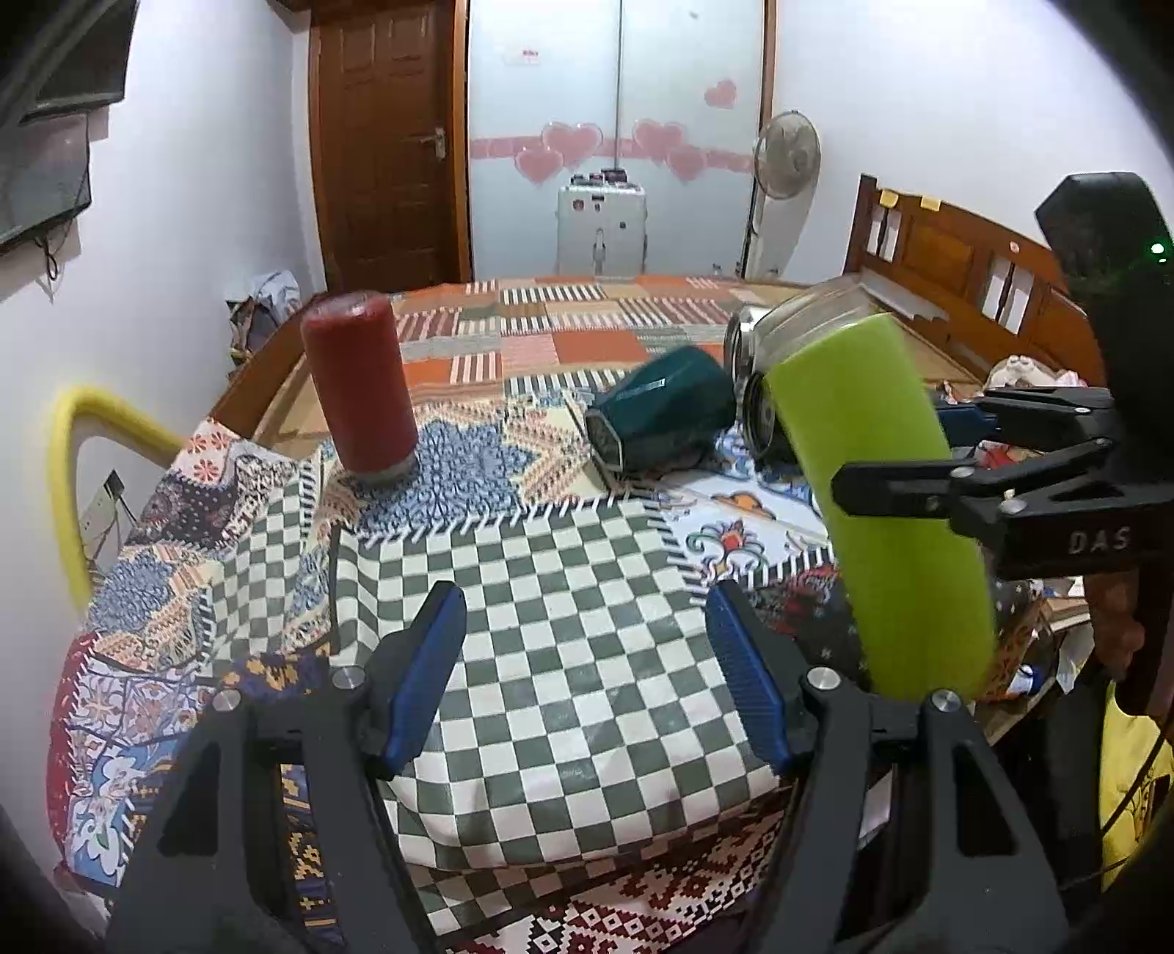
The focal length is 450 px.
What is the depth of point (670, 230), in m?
2.002
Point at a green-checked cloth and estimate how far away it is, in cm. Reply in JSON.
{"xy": [558, 630], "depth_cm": 20.5}
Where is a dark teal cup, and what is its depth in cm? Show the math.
Location: (660, 423)
Edges: (601, 463), (726, 373)
Apparent span = √((726 - 601)² + (463 - 373)²) = 154 px
Real span ≈ 10.1 cm
Depth = focal length · real span / apparent span = 450 · 10.1 / 154 = 29.5 cm
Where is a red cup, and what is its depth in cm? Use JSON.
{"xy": [358, 389], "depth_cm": 23.6}
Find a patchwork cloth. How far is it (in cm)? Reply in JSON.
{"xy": [513, 351], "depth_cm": 87.6}
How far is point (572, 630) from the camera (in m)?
0.206
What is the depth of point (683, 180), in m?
1.843
